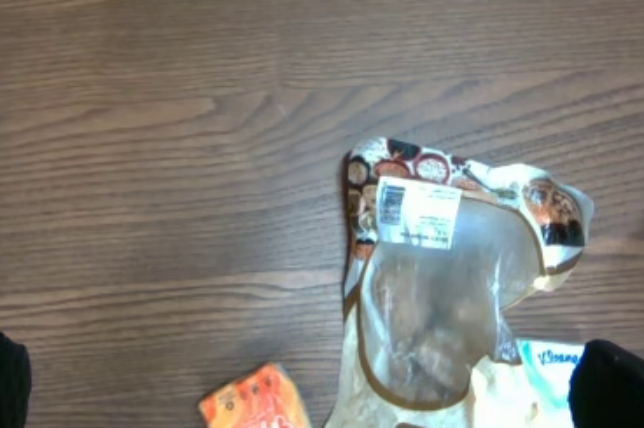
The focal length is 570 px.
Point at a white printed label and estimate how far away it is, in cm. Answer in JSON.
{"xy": [417, 205], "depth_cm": 32.5}
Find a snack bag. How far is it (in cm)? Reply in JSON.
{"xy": [471, 231], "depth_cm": 31.0}
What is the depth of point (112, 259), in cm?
36.8
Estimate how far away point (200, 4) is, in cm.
41.4
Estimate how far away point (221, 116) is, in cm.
39.4
